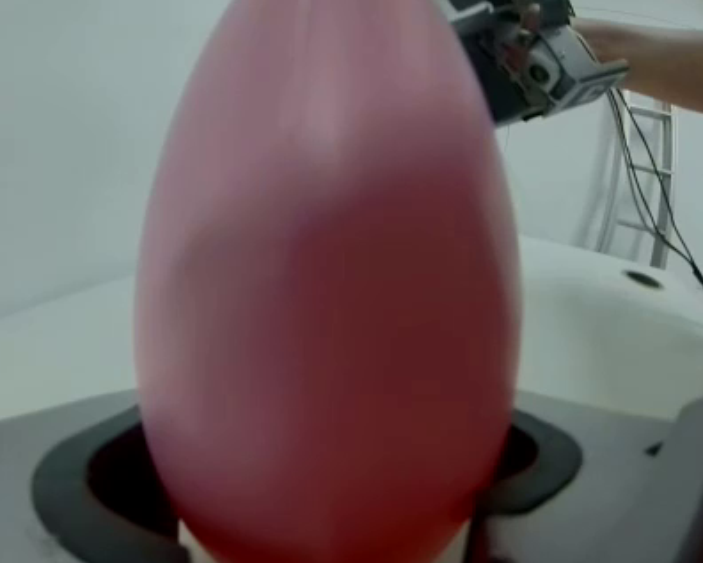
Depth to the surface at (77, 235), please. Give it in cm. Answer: Close to 18.4 cm.
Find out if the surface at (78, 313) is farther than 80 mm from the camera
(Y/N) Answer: Y.
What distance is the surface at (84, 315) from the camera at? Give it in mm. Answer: Its depth is about 176 mm.
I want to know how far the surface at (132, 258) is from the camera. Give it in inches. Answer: It's 9.6 in away.
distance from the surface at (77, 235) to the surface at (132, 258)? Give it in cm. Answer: I'd say 6.7 cm.
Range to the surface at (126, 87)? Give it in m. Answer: That's 0.170 m.
